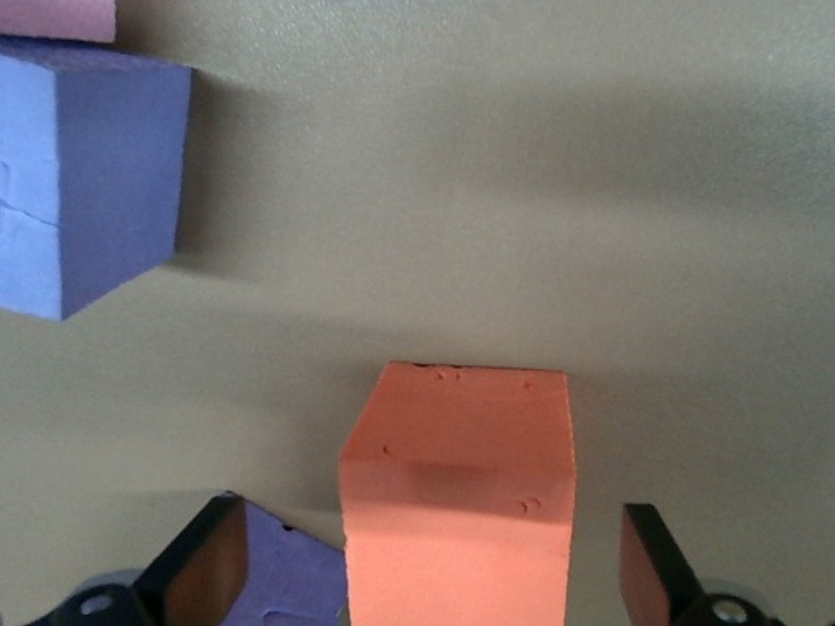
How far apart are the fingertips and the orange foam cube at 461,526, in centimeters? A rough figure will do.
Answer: 1 cm.
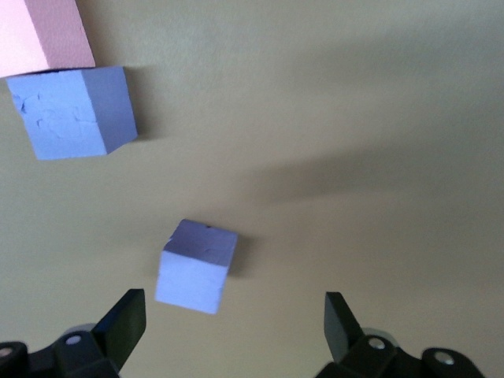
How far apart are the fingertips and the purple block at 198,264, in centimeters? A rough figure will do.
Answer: 11 cm.
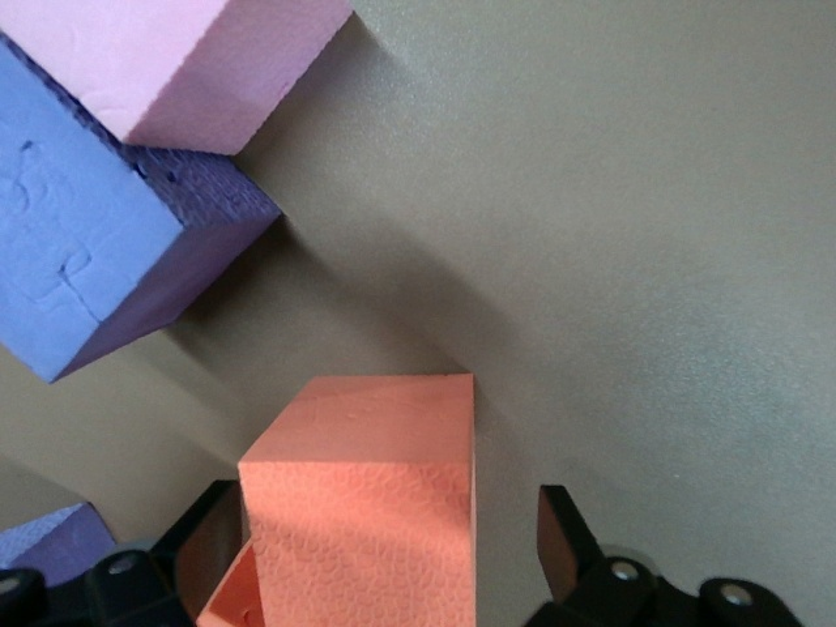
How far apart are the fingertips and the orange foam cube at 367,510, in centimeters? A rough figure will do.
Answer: 4 cm.
